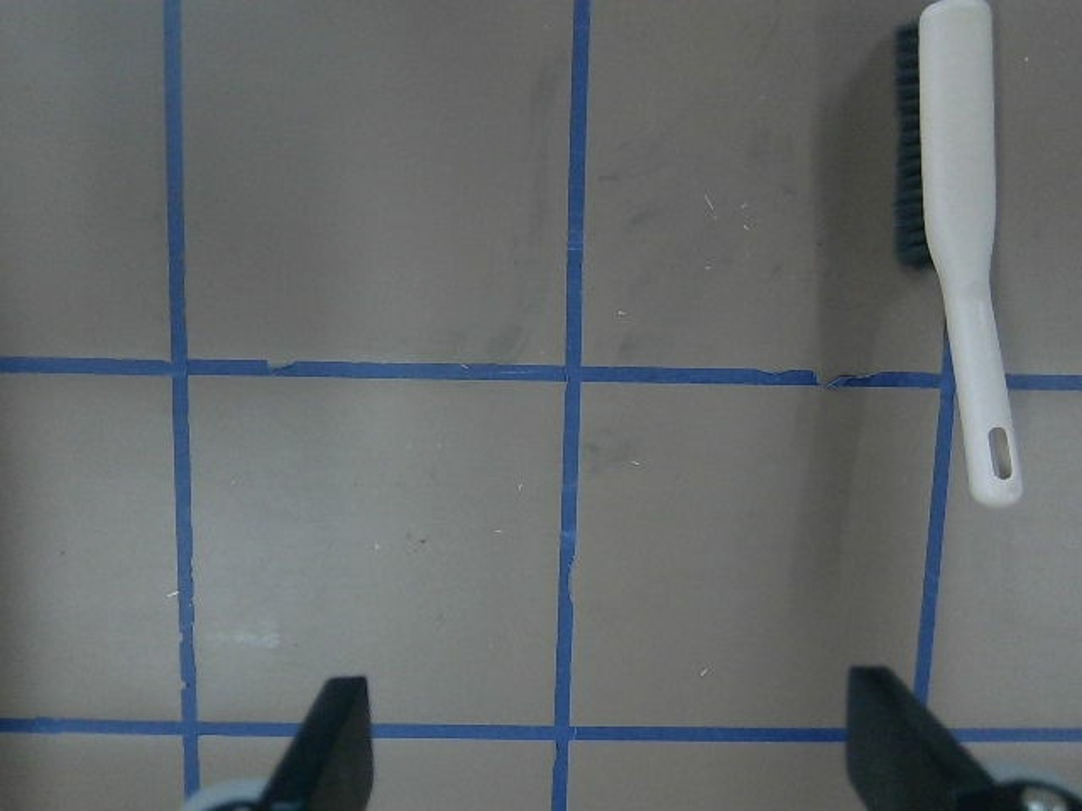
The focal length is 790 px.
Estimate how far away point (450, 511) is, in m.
0.498
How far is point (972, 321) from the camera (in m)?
0.428
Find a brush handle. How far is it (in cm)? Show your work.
Location: (993, 472)
Opposite edges: (968, 286), (998, 506)
Size in the image = sqrt((998 - 968)^2 + (506 - 286)^2) = 222 px
Actual size: about 12.0 cm
Depth = focal length * actual size / size in the image = 790 * 12.0 / 222 = 42.7 cm
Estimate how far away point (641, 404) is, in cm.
49.1
